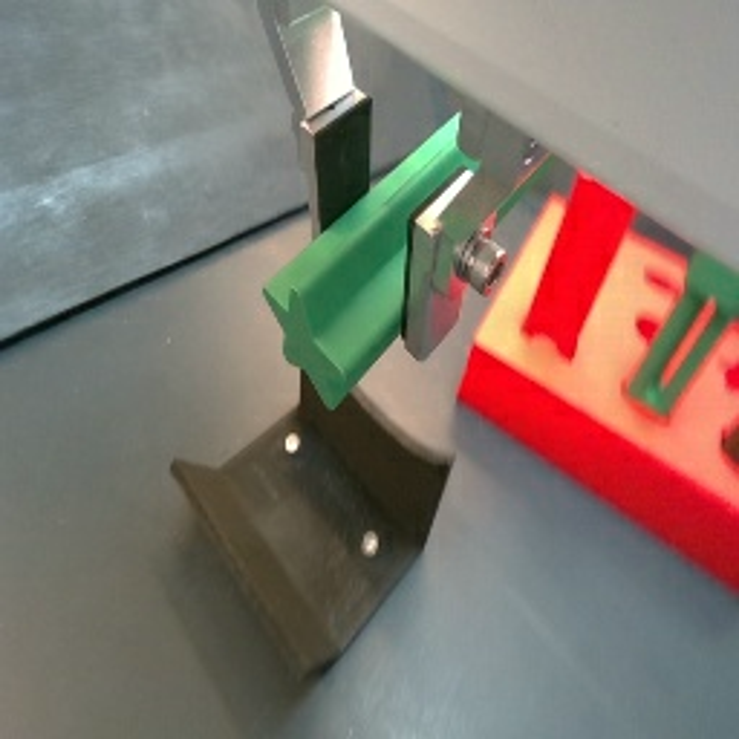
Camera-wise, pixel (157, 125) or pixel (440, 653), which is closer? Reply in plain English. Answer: Pixel (440, 653) is closest.
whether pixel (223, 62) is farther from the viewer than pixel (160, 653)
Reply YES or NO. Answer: YES
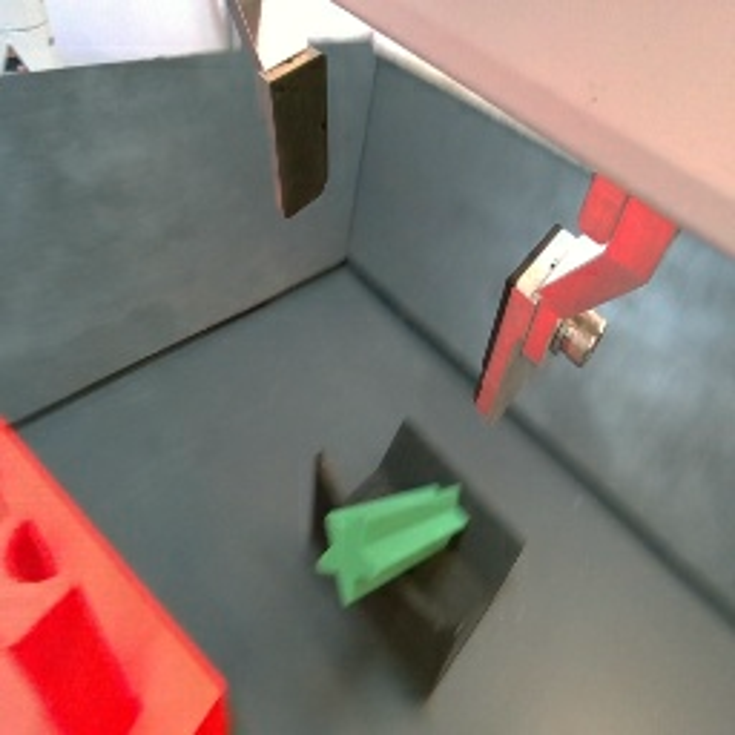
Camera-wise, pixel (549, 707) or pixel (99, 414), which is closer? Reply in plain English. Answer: Pixel (549, 707) is closest.
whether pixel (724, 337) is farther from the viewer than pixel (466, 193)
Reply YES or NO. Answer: NO
